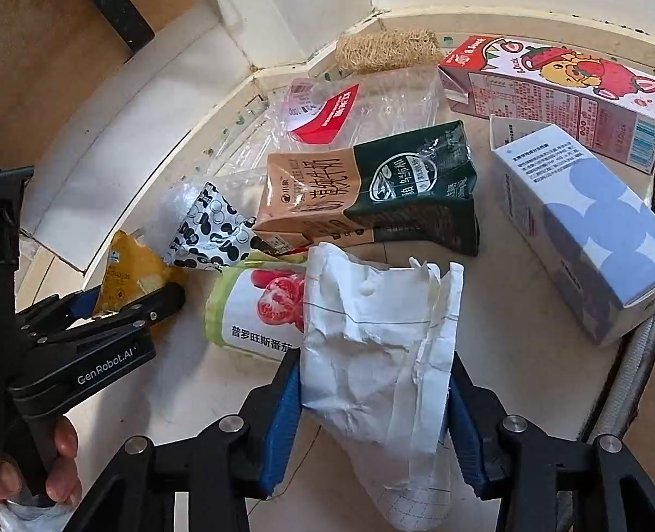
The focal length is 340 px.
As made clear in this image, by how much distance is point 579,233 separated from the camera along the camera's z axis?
8.4 cm

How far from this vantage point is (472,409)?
0.076 metres

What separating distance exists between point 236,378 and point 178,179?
207 millimetres

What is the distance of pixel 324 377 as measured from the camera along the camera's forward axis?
100mm

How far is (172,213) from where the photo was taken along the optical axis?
195 millimetres

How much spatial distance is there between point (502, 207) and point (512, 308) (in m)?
0.048

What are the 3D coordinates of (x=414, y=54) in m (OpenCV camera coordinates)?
(0.056, -0.147, 0.195)

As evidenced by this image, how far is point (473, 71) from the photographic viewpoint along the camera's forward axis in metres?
0.152

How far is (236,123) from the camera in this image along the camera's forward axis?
302 millimetres

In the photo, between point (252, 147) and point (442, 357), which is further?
point (252, 147)

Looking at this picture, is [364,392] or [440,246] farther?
[440,246]

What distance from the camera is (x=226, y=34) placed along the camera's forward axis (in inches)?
10.20

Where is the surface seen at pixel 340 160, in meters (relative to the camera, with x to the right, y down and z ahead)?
(0.005, -0.049, 0.152)

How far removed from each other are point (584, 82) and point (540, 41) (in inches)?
3.75

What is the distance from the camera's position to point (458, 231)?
128mm

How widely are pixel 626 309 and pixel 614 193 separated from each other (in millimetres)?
42

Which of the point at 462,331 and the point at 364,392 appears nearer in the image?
the point at 364,392

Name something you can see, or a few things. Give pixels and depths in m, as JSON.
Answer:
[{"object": "green tomato wrapper", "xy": [253, 313], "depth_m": 0.145}, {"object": "blue-white box", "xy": [586, 226], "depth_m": 0.084}, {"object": "strawberry carton", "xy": [564, 96], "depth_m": 0.120}, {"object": "black-and-white spotted wrapper", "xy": [204, 226], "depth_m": 0.192}, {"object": "crumpled white paper", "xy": [384, 358], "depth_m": 0.094}, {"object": "brown-green milk carton", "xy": [368, 188], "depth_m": 0.144}]
